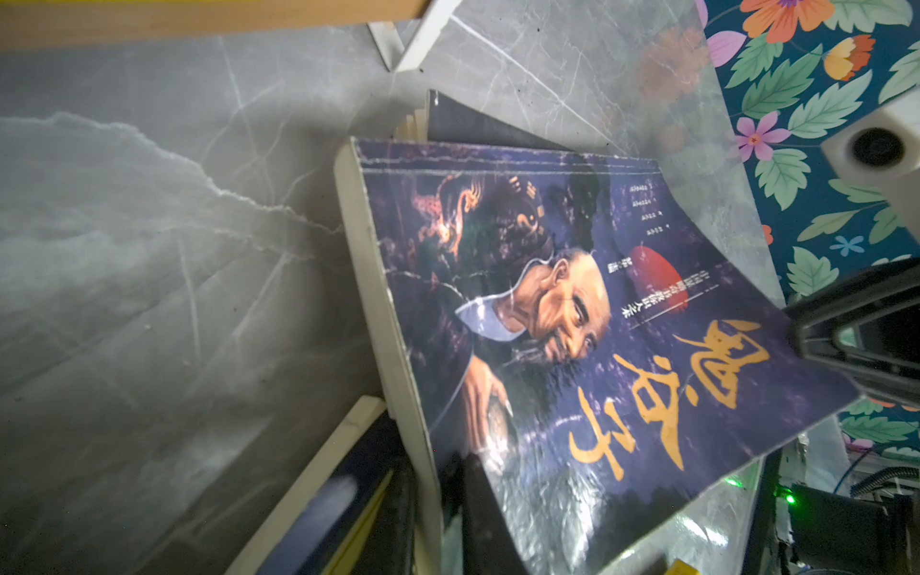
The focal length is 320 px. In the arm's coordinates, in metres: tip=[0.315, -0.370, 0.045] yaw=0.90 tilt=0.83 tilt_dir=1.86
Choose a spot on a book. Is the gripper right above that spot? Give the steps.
Book: pixel (582, 350)
Spot straight below the gripper: (445, 471)
Error right in the picture ≈ 0.059 m
Error up in the picture ≈ 0.033 m
Picture right, in the arm's axes = (cos(yaw), sin(yaw)) = (cos(0.90), sin(0.90)) = (0.622, 0.783)
Picture up, in the arm's axes = (-sin(yaw), cos(yaw)) = (-0.783, 0.622)
Move = error right × picture right + error up × picture up = 0.059 × (0.622, 0.783) + 0.033 × (-0.783, 0.622) = (0.011, 0.067) m
New position = tip + move = (0.315, -0.370) + (0.011, 0.067) = (0.326, -0.303) m
Distance to move = √(0.011² + 0.067²) = 0.068 m
Lined up (within 0.02 m)? 0.068 ≥ 0.02, so no
